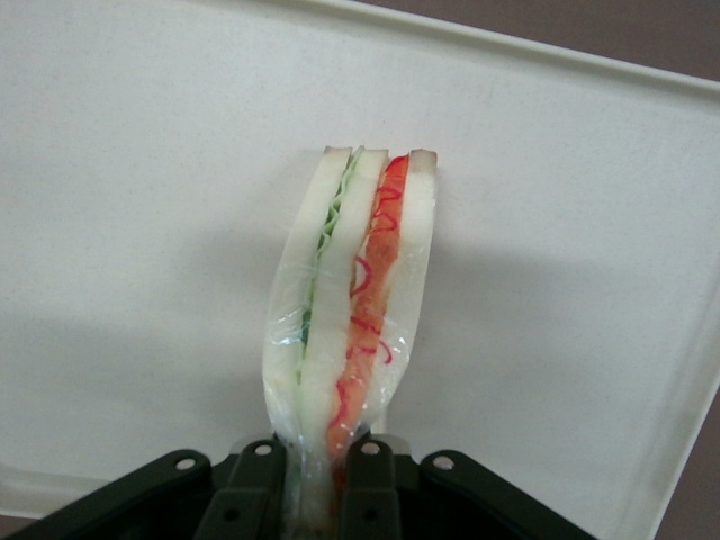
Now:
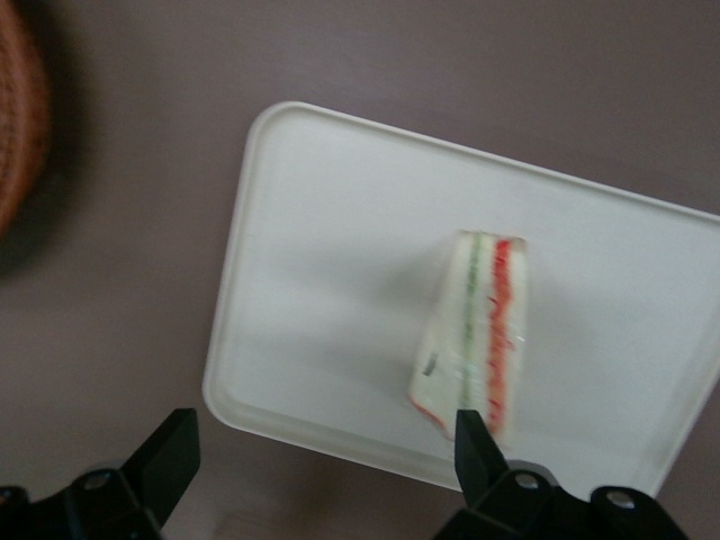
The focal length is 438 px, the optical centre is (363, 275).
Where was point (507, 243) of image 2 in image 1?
[404, 161]
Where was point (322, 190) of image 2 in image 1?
[77, 99]
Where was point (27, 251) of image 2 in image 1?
out of view
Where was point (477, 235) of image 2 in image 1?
[350, 154]
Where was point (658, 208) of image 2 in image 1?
[635, 84]
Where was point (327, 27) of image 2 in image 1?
out of view
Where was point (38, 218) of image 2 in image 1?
out of view
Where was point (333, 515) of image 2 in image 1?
out of view
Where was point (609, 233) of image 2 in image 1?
[561, 133]
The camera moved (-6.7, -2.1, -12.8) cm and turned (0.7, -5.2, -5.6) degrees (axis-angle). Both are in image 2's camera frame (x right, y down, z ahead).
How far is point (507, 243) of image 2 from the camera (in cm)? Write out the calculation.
Same point in image 1: (404, 161)
Lens distortion: small
With the camera's turn undone = (404, 161) rotated by (-0.7, 5.2, 5.6) degrees = (455, 172)
Parallax in y = 172 - 243 = -71 px
Pixels from centre = 172 - 275 = -103 px
Depth = (focal length * move down - pixels from centre * move ahead) / parallax = (438 * (-2.1) - (-103) * (-12.8)) / (-71) = (-919.8 - 1318.4) / (-71) = -2238.2 / (-71) = 31.5 cm
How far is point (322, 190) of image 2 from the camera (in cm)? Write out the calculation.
Same point in image 1: (77, 99)
Lens distortion: small
With the camera's turn undone = (77, 99) rotated by (-0.7, 5.2, 5.6) degrees = (149, 90)
Parallax in x = 149 - 322 = -173 px
Pixels from centre = 149 - 363 = -214 px
Depth = (focal length * move right - pixels from centre * move ahead) / parallax = (438 * (-6.7) - (-214) * (-12.8)) / (-173) = (-2934.6 - 2739.2) / (-173) = -5673.8 / (-173) = 32.8 cm
